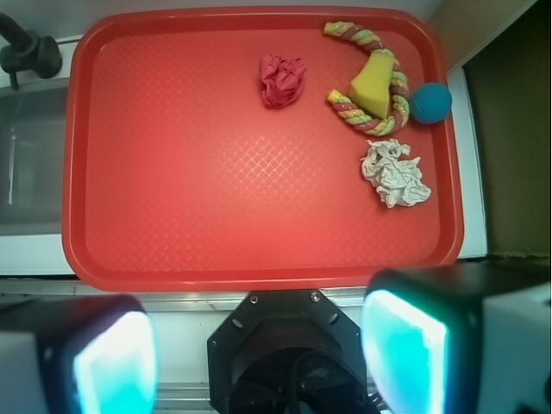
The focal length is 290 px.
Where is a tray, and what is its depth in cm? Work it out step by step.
Location: (172, 216)
Edge pixels: (65, 153), (454, 144)
Span in the image = √((454 − 65)² + (153 − 144)²) = 389 px
Physical span ≈ 41.2 cm
Distance from the camera = focal length × physical span / span in the image = 290 × 41.2 / 389 = 30.7 cm
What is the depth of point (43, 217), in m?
0.31
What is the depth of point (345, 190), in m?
0.30
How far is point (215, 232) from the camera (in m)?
0.30
